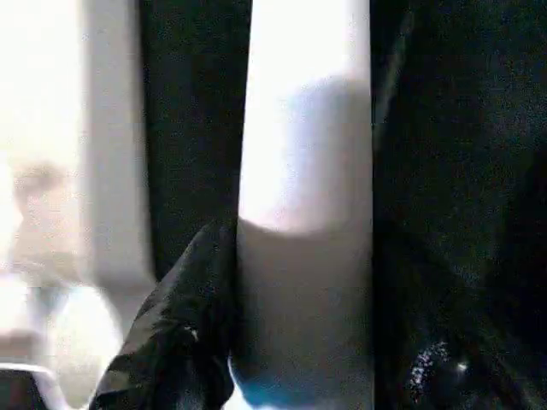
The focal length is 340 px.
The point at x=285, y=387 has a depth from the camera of 9 cm.
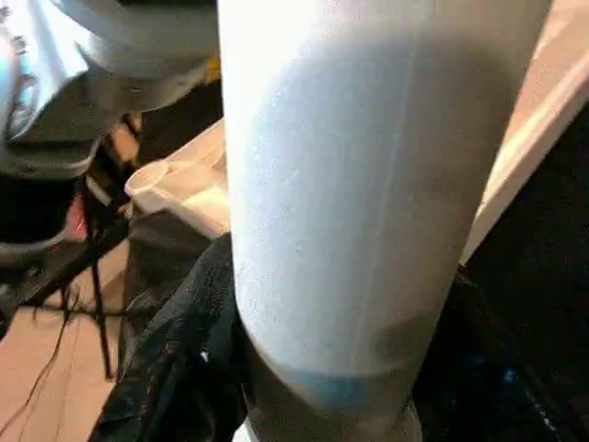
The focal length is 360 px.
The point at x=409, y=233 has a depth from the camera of 6 cm.
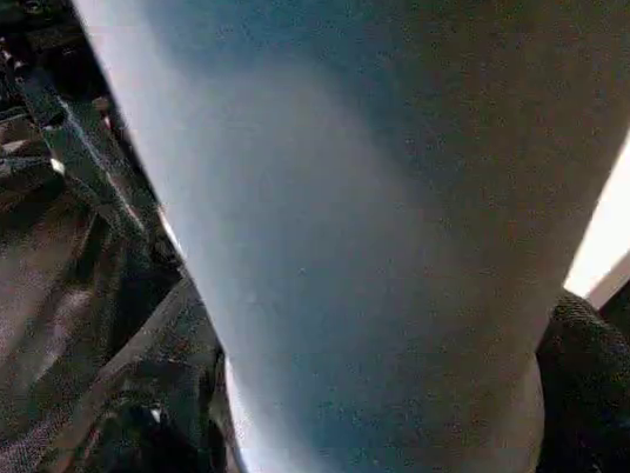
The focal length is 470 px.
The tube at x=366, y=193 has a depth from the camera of 4 cm.
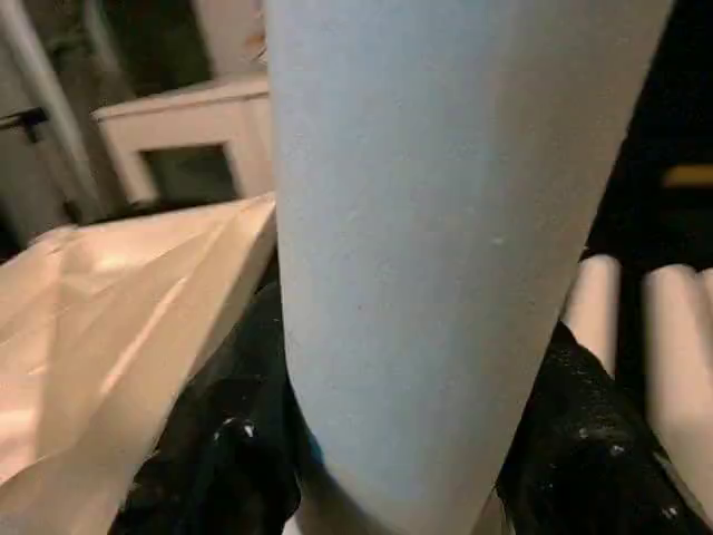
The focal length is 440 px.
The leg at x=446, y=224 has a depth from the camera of 5 cm.
